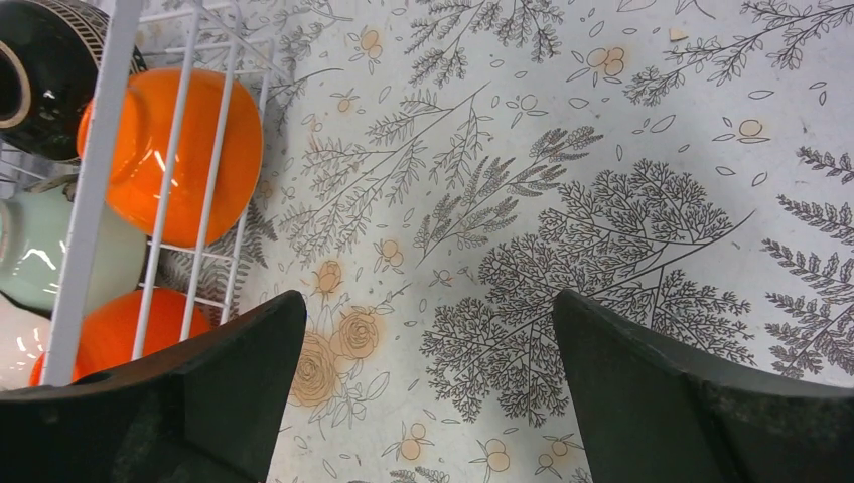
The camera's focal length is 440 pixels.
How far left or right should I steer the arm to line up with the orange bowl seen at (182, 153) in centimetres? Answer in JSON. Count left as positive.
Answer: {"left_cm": 13.0}
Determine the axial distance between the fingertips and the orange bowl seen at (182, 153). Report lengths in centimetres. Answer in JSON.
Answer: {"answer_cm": 10.1}
